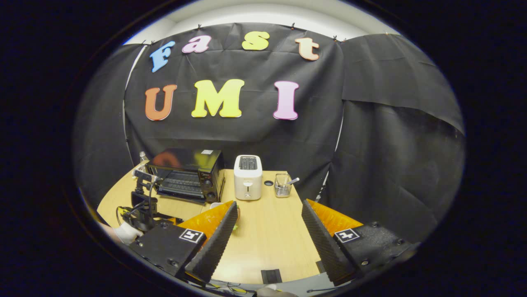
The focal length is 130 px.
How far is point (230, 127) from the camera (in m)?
0.847
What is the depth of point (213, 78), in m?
0.725
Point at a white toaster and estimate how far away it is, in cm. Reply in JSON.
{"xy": [248, 164], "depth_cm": 59.0}
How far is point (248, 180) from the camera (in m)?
0.514
